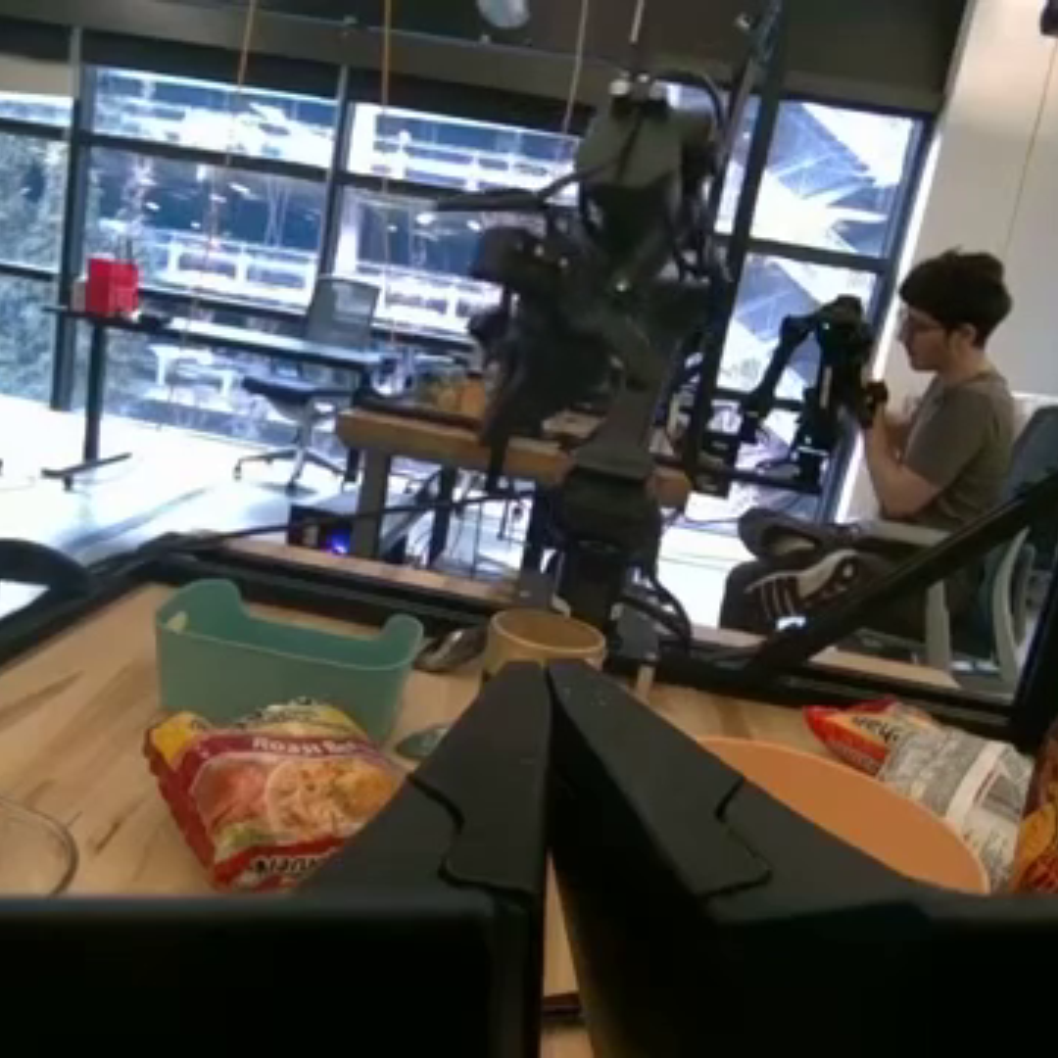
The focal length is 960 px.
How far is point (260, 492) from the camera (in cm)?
441.0
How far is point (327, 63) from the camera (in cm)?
411.2
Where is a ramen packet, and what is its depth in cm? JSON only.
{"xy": [274, 780], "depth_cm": 42.1}
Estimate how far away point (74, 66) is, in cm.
423.3
